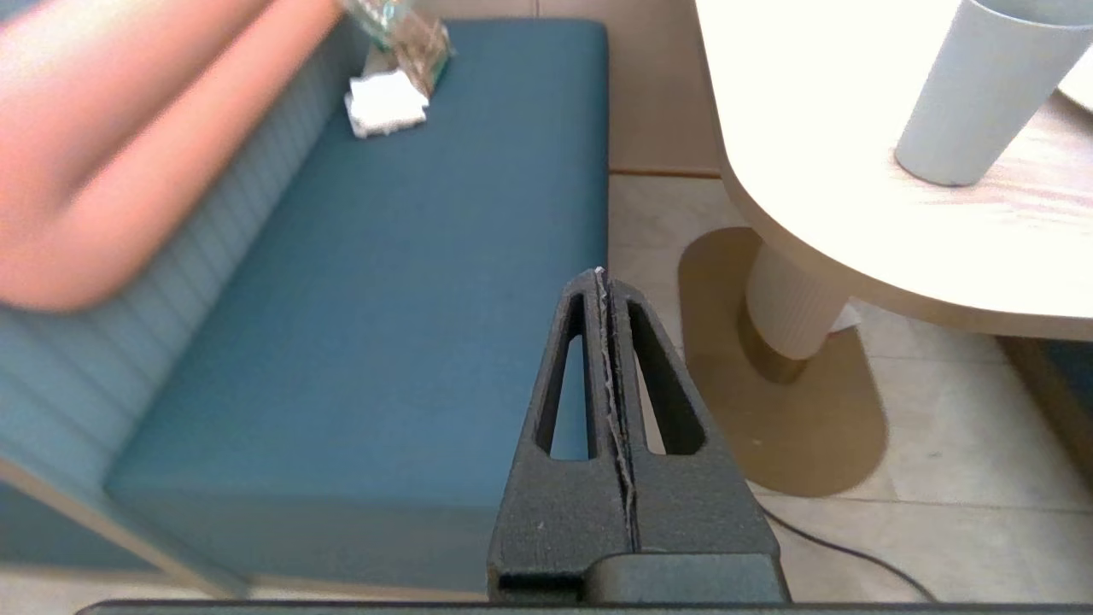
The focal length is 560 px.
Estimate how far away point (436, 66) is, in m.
1.166
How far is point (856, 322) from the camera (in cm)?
133.2
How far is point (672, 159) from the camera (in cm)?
178.2
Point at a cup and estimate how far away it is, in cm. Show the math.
Position in the image: (973, 93)
Endpoints: (944, 40), (1034, 114)
Size in pixels = √((1034 − 944)² + (114 − 40)²) = 117 px
Actual size ≈ 7.3 cm
Depth = focal length × actual size ÷ size in pixels = 560 × 7.3 ÷ 117 = 34.9 cm
